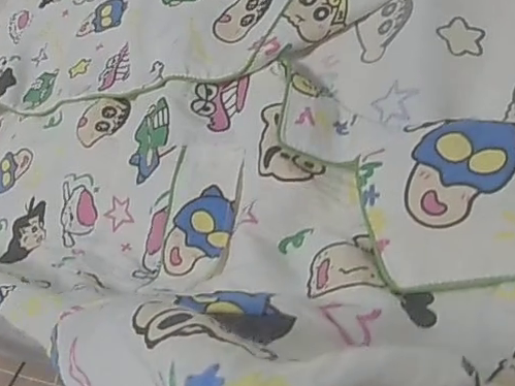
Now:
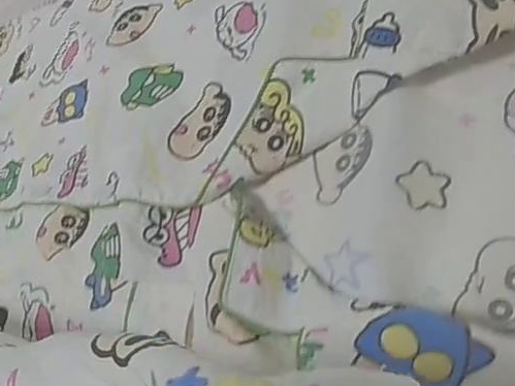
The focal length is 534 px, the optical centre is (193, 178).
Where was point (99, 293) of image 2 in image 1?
[145, 166]
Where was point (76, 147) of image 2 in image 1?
[116, 48]
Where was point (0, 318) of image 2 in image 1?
[38, 211]
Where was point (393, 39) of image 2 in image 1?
out of view
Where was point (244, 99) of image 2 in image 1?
out of view
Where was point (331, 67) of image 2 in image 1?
out of view
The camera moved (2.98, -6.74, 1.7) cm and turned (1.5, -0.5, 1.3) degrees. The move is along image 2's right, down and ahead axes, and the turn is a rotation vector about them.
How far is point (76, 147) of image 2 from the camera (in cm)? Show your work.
In image 1: (116, 48)
Lens distortion: small
Without the rotation = (116, 48) rotated by (-1.5, 0.5, -1.3) degrees = (118, 65)
Disparity in y = 65 − 147 = -82 px
Pixels from centre = 65 − 178 = -113 px
Depth = (focal length × move down − pixels from centre × move ahead) ÷ disparity = (534 × (-6.74) − (-113) × 1.7) ÷ (-82) = (-3599.16 − (-192.1)) ÷ (-82) = -3407.06 ÷ (-82) = 41.5 cm
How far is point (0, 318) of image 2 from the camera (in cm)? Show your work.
In image 1: (38, 211)
Lens distortion: too large to triangulate
Estimated depth ≈ 38.0 cm
